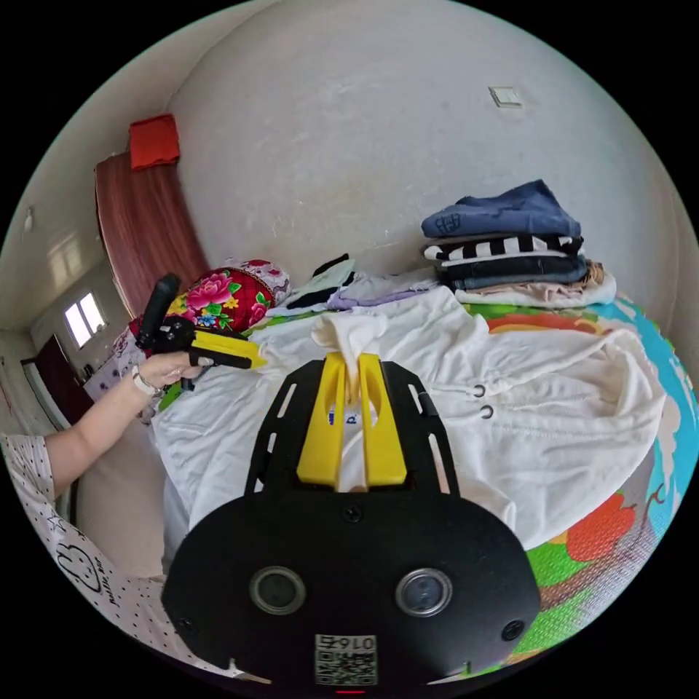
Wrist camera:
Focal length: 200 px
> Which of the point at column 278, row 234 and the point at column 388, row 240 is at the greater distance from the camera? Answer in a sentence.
Between the point at column 278, row 234 and the point at column 388, row 240, the object deeper in the scene is the point at column 278, row 234.
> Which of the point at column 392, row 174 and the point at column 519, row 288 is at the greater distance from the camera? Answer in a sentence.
Between the point at column 392, row 174 and the point at column 519, row 288, the object deeper in the scene is the point at column 392, row 174.
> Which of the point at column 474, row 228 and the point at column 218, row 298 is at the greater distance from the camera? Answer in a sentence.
Between the point at column 474, row 228 and the point at column 218, row 298, the object deeper in the scene is the point at column 218, row 298.
